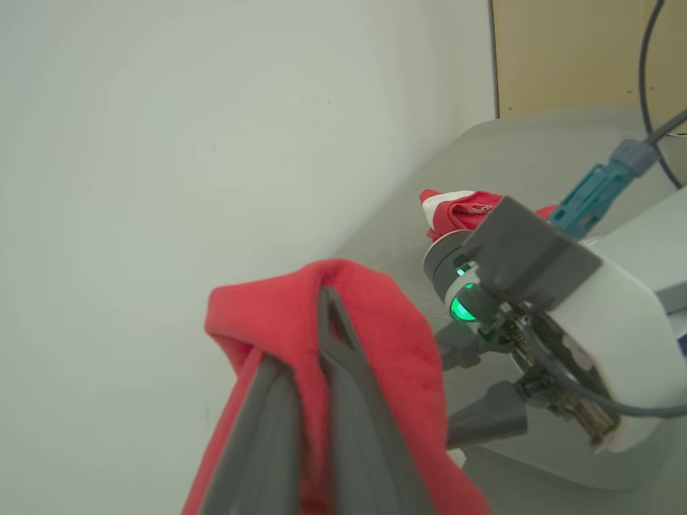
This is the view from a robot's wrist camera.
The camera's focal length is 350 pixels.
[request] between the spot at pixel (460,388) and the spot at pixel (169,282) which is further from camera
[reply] The spot at pixel (169,282)
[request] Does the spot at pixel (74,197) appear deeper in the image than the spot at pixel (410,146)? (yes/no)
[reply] No
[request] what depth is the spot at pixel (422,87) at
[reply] Approx. 1.102 m
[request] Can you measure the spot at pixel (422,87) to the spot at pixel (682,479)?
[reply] Approx. 1.066 m
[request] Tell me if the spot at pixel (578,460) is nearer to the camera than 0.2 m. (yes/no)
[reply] No
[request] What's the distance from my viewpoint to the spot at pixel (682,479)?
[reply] Approx. 0.399 m
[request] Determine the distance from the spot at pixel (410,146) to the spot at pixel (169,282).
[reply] Approx. 0.813 m
